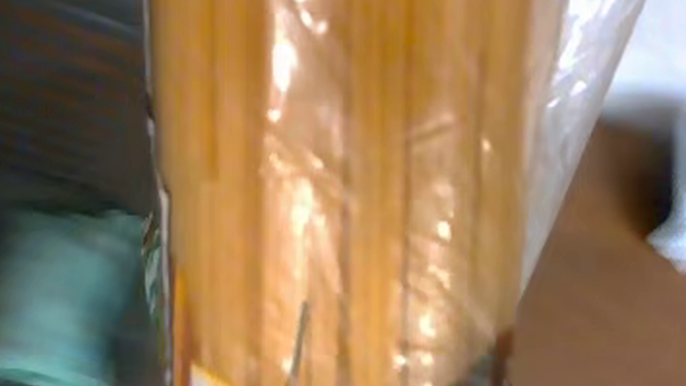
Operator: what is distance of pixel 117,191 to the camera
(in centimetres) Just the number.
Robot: 47.1
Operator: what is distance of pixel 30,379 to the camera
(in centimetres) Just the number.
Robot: 40.1
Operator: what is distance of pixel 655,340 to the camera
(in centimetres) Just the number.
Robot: 58.6
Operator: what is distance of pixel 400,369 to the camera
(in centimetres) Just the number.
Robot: 6.4
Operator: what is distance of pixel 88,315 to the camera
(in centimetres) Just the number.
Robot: 41.9
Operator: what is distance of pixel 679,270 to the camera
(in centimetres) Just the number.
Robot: 62.1
